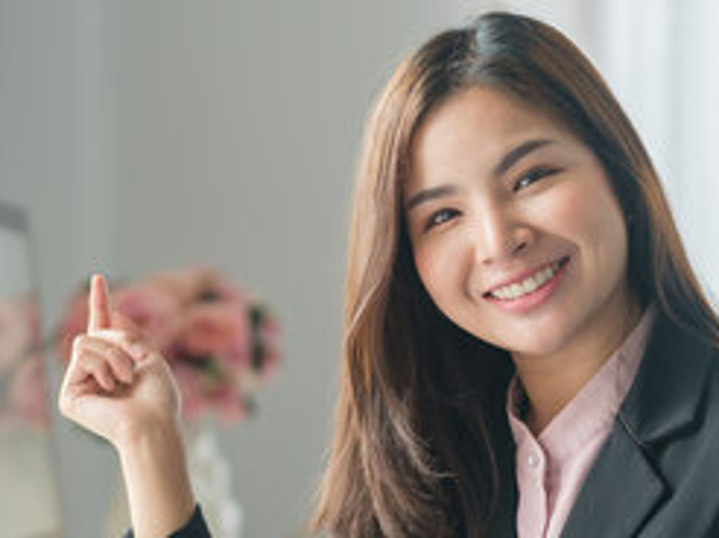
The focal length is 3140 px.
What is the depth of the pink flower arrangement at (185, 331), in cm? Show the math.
Opposite edges: (54, 343), (280, 343)
Actual span ≈ 23.2 cm
Apparent span = 280 − 54 = 226 px
Depth = focal length × actual span / apparent span = 3140 × 23.2 / 226 = 322.3 cm
